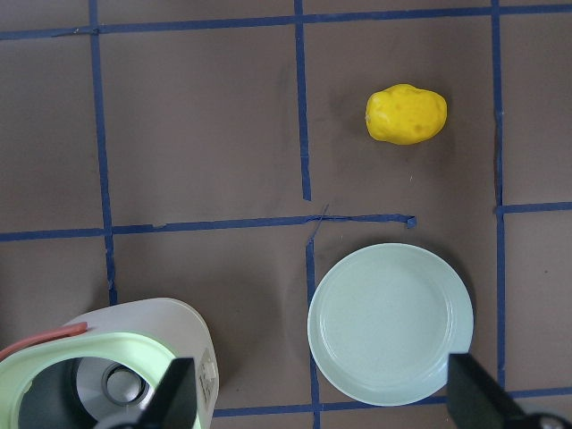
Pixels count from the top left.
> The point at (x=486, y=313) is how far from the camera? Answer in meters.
The depth is 0.519m.
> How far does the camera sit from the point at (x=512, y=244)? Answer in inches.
20.2in, roughly.
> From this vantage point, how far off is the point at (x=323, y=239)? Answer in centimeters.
Looks like 51.0cm.
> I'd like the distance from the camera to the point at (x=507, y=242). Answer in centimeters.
51.3cm or so.
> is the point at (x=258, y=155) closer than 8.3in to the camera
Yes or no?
No.
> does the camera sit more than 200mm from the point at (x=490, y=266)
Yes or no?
Yes.
